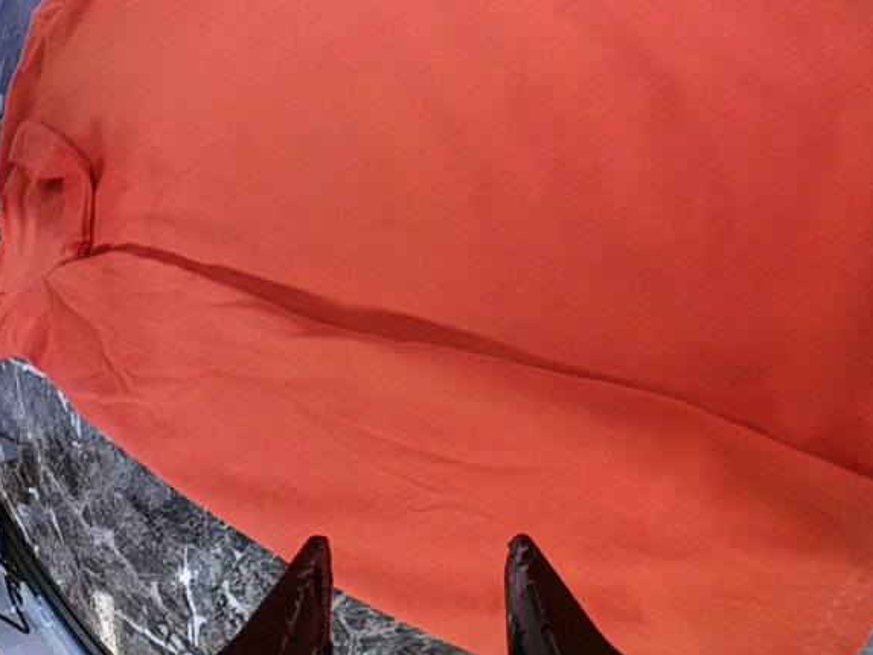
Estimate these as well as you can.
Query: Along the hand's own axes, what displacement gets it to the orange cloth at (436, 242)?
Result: 5 mm right, 34 mm up, 85 mm forward.
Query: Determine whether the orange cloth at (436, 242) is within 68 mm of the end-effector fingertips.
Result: No.
